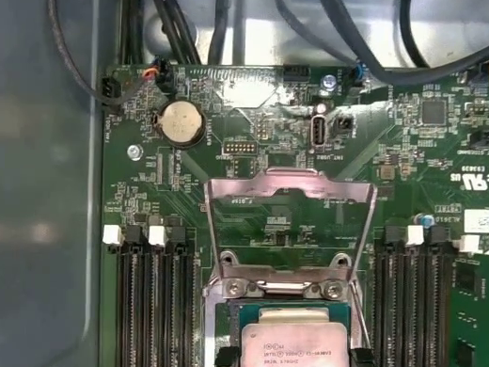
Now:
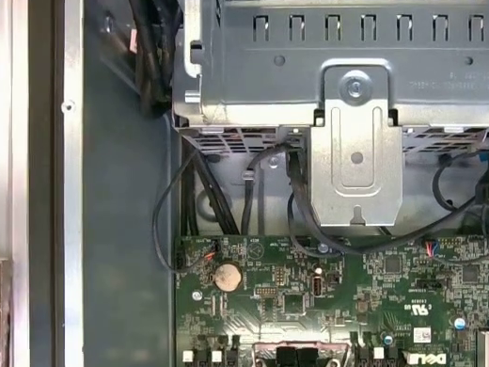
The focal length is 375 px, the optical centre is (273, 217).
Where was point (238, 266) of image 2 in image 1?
[199, 108]
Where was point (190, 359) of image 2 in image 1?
[115, 240]
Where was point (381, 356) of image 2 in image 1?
[418, 239]
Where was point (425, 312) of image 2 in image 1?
[483, 186]
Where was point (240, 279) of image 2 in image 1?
[200, 126]
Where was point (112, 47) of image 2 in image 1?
out of view
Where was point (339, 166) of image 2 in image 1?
out of view
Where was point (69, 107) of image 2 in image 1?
out of view
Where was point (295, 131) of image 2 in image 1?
out of view
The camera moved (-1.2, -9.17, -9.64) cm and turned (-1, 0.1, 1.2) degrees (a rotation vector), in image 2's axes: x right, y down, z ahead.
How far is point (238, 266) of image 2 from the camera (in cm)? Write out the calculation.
Match in image 1: (199, 108)
Lens distortion: small
Corrected for the turn = (199, 108) rotated by (1, -0.1, -1.2) degrees = (196, 102)
Shift in y = 102 - 266 = -164 px
Pixels from centre = 102 - 217 = -115 px
Depth = (focal length * move down - pixels from centre * move ahead) / shift = (375 * (-9.17) - (-115) * (-9.64)) / (-164) = (-3438.75 - 1108.6) / (-164) = -4547.35 / (-164) = 27.7 cm
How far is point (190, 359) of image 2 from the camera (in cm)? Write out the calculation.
Match in image 1: (115, 240)
Lens distortion: small
Corrected for the turn = (115, 240) rotated by (1, -0.1, -1.2) degrees = (115, 237)
Shift in y = 237 - 359 = -122 px
Pixels from centre = 237 - 217 = 20 px
Depth = (focal length * move down - pixels from centre * move ahead) / shift = (375 * (-9.17) - 20 * (-9.64)) / (-122) = (-3438.75 - (-192.8)) / (-122) = -3245.95 / (-122) = 26.6 cm
